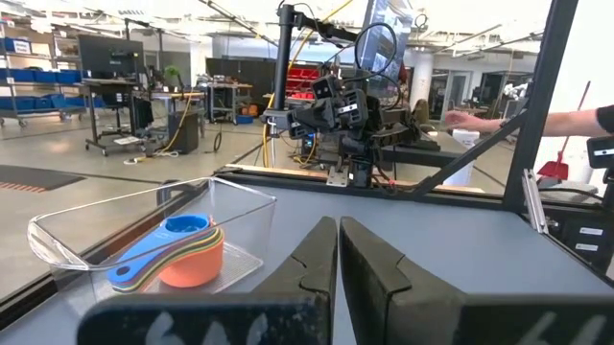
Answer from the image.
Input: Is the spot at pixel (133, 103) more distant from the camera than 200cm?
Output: yes
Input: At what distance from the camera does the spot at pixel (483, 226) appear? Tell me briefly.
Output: Approximately 64cm.
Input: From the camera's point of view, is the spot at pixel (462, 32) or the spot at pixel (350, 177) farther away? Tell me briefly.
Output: Farther: the spot at pixel (462, 32)
